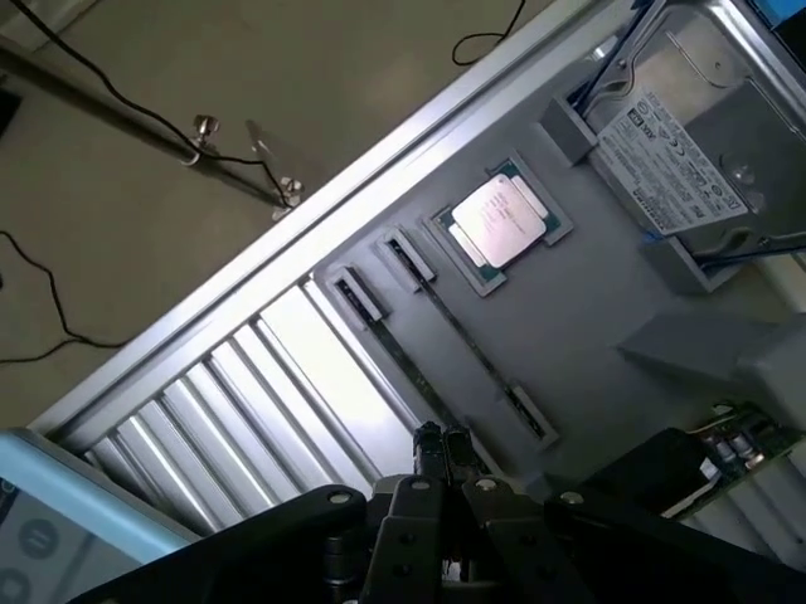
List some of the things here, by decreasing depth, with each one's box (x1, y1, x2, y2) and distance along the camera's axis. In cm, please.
1. blue control panel: [0, 481, 140, 604], 27.8 cm
2. grey plastic holder: [329, 267, 385, 331], 27.2 cm
3. grey plastic holder: [375, 228, 436, 293], 27.0 cm
4. grey plastic holder: [511, 385, 559, 450], 26.4 cm
5. grey plastic holder: [539, 97, 741, 296], 26.0 cm
6. black cable: [698, 244, 806, 269], 22.8 cm
7. silver hard drive: [578, 0, 806, 257], 17.4 cm

